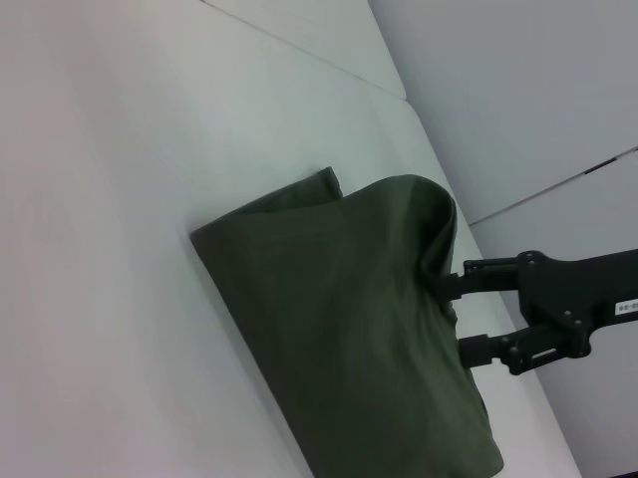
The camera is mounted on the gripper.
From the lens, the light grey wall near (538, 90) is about 82 cm away.
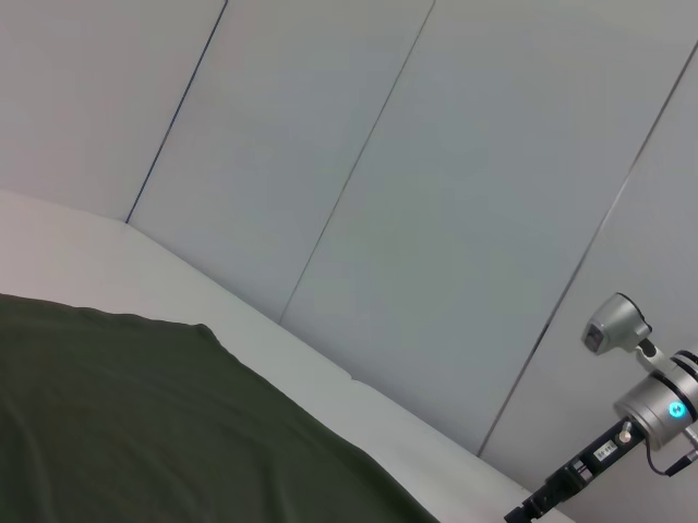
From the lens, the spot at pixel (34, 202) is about 106 cm away.
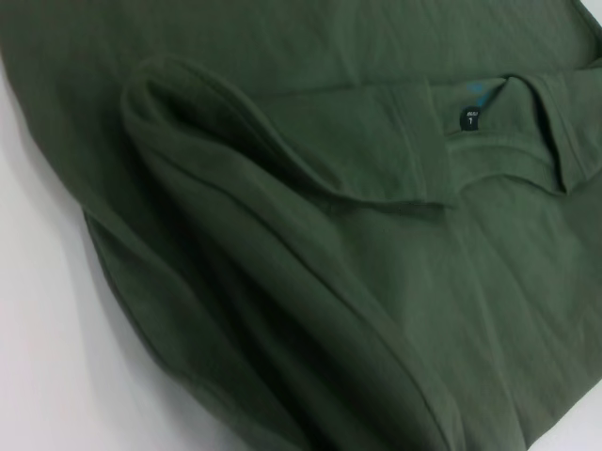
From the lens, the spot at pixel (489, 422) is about 26 cm away.
